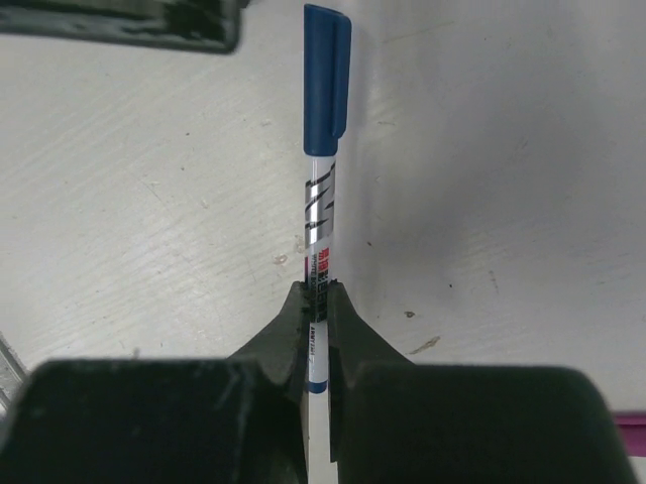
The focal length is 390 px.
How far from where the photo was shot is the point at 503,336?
0.160 meters

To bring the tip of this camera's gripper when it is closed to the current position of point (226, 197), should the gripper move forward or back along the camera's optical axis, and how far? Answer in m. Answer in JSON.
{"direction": "forward", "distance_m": 0.019}

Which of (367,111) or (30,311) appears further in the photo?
(30,311)

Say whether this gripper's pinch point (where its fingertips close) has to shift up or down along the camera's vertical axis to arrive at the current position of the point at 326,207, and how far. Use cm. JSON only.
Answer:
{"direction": "up", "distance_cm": 3.0}

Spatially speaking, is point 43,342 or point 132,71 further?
point 43,342

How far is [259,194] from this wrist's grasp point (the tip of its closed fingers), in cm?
4.9

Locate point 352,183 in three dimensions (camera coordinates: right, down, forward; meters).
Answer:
(0.011, -0.024, 0.154)

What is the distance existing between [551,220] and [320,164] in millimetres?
87

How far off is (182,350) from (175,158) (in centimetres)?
9.9

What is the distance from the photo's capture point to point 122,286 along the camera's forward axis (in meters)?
0.199

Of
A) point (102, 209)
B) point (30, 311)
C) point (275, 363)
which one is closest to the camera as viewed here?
point (275, 363)

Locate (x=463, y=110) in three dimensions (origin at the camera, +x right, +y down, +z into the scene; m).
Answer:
(0.049, -0.047, 0.136)

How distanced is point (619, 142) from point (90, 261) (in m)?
0.231

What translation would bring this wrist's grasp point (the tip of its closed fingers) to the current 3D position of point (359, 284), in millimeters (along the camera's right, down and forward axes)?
(16, -1, 18)

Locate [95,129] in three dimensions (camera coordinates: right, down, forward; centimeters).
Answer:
(-10.2, -5.1, 17.3)

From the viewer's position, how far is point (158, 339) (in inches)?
8.05

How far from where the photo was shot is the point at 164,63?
0.156 meters

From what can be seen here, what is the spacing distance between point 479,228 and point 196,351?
148 mm

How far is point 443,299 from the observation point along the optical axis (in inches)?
6.33

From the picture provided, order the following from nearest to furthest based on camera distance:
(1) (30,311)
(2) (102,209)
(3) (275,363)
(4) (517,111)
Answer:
(3) (275,363) < (4) (517,111) < (2) (102,209) < (1) (30,311)

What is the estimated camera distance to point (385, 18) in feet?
0.436

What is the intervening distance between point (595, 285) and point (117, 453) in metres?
0.164

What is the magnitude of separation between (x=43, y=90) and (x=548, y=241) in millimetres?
220

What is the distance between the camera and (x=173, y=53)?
15.3 cm

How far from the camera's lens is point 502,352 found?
16.2cm

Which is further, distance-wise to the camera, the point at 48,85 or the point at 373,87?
the point at 48,85

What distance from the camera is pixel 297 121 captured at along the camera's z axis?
0.151 meters
